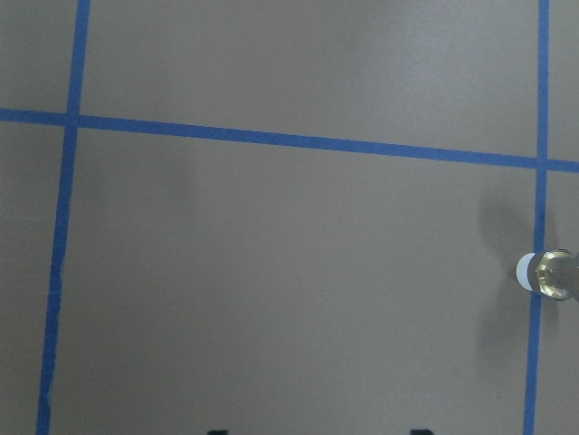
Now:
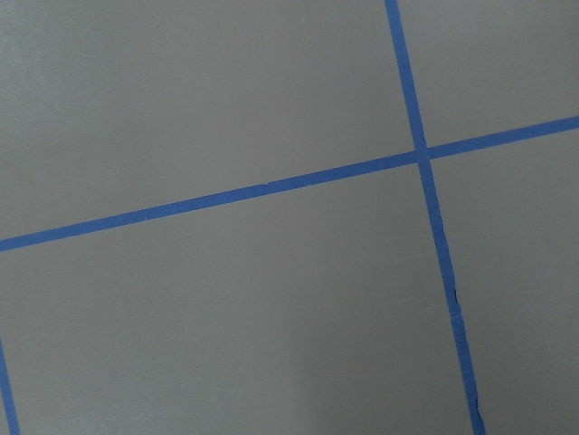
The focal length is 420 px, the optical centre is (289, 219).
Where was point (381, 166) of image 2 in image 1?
[30, 119]
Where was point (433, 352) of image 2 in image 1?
[24, 324]
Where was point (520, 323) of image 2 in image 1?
[122, 316]
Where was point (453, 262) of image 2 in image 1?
[73, 236]
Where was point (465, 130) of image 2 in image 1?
[125, 110]
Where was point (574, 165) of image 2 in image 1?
[218, 175]
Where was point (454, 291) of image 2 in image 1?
[65, 266]
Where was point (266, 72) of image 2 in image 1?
out of view
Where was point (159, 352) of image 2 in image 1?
out of view
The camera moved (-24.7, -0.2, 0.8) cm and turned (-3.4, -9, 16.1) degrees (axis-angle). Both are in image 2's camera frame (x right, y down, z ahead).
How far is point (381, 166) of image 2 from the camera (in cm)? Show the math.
Same point in image 1: (30, 119)
Lens distortion: small
Corrected for the turn = (30, 119) rotated by (3.4, 9, -16.1) degrees = (92, 164)
Parallax in x = 92 - 381 = -289 px
Pixels from centre = 92 - 289 = -197 px
Depth = (focal length * move right - pixels from centre * move ahead) / parallax = (420 * (-24.7) - (-197) * 0.8) / (-289) = (-10374 - (-157.6)) / (-289) = -10216.4 / (-289) = 35.4 cm
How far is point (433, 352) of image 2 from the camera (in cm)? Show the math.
Same point in image 1: (24, 324)
Lens distortion: small
Corrected for the turn = (24, 324) rotated by (3.4, 9, -16.1) degrees = (143, 346)
Parallax in x = 143 - 433 = -290 px
Pixels from centre = 143 - 289 = -146 px
Depth = (focal length * move right - pixels from centre * move ahead) / parallax = (420 * (-24.7) - (-146) * 0.8) / (-290) = (-10374 - (-116.8)) / (-290) = -10257.2 / (-290) = 35.4 cm
